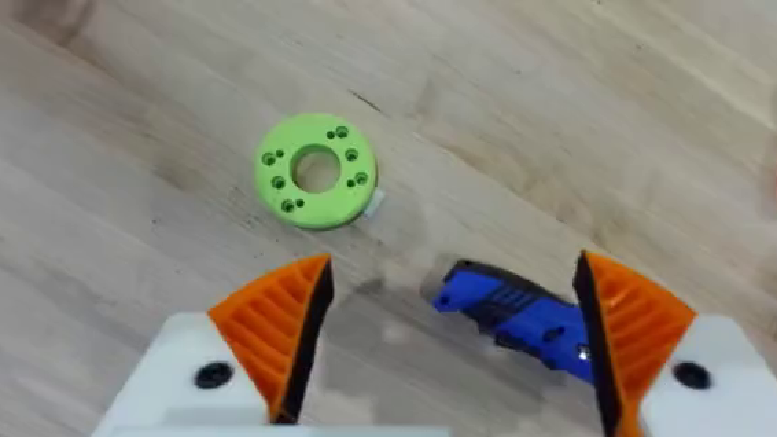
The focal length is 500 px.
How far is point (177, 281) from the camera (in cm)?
37.3
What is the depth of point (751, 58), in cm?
46.8
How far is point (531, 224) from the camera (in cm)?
41.8
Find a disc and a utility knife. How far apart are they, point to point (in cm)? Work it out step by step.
Disc: at (316, 171), depth: about 39.4 cm
Utility knife: at (511, 315), depth: about 36.9 cm
Difference in the image plane: about 18.5 cm
Depth difference = 39.4 - 36.9 = 2.5 cm
Straight-line distance = sqrt(difference in the image plane^2 + depth difference^2) = sqrt(18.5^2 + 2.5^2) = 18.7 cm
